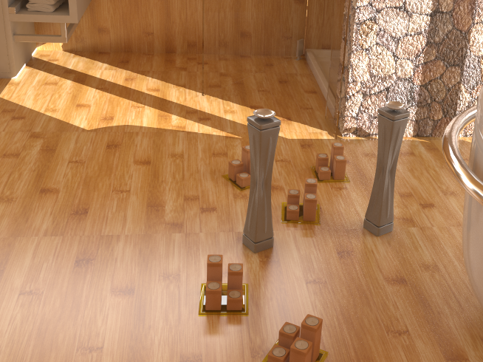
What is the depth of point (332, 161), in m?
2.603
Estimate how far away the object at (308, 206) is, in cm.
236.9
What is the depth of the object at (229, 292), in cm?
189.6
